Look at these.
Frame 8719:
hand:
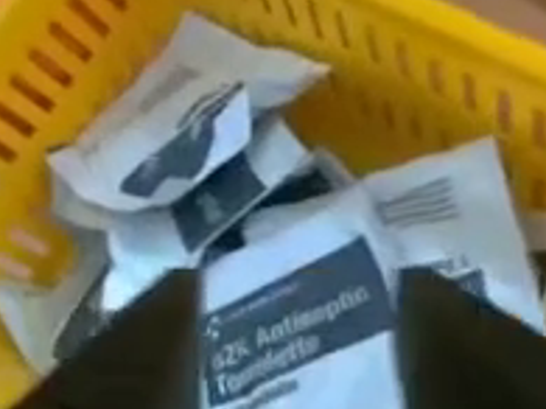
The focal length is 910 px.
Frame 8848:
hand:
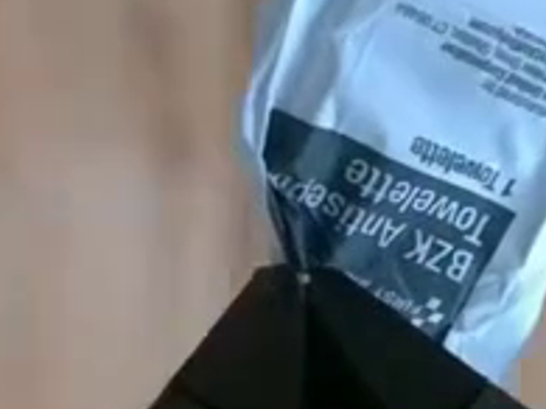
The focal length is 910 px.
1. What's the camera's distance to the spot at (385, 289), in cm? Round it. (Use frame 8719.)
16
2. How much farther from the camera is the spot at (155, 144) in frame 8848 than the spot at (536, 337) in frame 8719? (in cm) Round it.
9
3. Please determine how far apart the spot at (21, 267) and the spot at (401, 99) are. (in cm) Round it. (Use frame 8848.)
9
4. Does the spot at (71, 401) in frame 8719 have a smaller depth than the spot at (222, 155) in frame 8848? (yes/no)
Yes
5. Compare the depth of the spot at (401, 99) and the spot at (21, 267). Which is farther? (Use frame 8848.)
spot at (21, 267)
